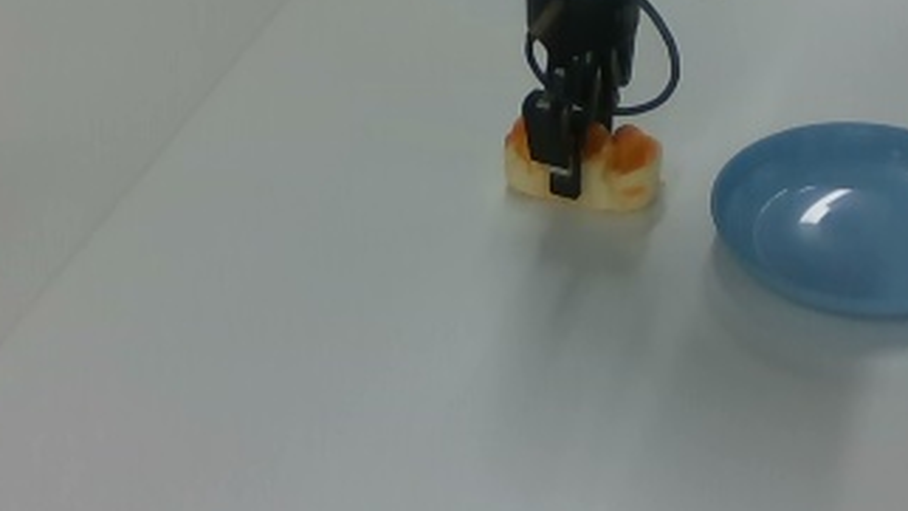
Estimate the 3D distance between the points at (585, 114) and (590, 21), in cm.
7.6
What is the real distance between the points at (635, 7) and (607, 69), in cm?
6.9
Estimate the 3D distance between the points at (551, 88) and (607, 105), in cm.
10.7
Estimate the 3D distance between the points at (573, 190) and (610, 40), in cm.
12.2
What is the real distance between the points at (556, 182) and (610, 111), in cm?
7.3
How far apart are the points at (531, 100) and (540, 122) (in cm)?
1.7
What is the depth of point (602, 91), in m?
1.198
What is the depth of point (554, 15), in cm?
108.9
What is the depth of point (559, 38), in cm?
109.6
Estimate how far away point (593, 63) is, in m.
1.129
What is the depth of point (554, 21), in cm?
109.2
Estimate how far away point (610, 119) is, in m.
1.204
